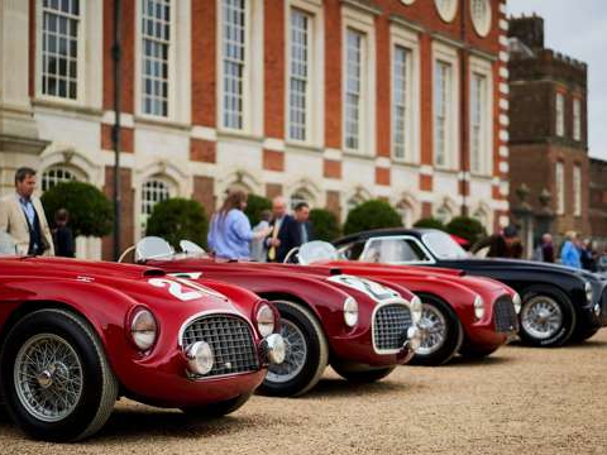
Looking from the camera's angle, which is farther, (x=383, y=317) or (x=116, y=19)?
(x=116, y=19)

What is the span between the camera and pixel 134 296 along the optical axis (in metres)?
6.39

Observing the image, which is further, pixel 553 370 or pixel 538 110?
pixel 538 110

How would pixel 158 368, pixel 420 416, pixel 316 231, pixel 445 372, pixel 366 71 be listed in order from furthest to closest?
pixel 366 71, pixel 316 231, pixel 445 372, pixel 420 416, pixel 158 368

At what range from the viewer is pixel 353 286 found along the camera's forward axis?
875 cm

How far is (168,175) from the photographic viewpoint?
2325cm

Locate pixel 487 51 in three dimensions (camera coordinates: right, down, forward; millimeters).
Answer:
(6271, -6012, 36909)

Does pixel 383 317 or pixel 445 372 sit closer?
pixel 383 317

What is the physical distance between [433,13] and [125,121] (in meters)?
14.9

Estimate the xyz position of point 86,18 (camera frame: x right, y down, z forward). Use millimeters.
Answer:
(-4208, -4061, 21051)

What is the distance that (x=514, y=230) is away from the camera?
1780cm

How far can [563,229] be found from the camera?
52.8 meters

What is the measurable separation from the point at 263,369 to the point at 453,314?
438 centimetres

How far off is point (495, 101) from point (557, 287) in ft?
80.7

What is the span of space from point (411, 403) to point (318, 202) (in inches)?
792

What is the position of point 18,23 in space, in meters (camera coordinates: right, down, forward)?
(-5.08, -3.64, 19.34)

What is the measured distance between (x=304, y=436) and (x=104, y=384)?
4.23ft

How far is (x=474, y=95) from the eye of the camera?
36505mm

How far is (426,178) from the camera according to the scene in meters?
33.3

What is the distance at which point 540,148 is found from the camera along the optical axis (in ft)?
171

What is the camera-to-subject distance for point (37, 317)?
20.7ft

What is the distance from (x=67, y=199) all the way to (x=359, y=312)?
36.0 feet

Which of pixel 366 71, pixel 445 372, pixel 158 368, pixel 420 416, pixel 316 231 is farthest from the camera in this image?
pixel 366 71
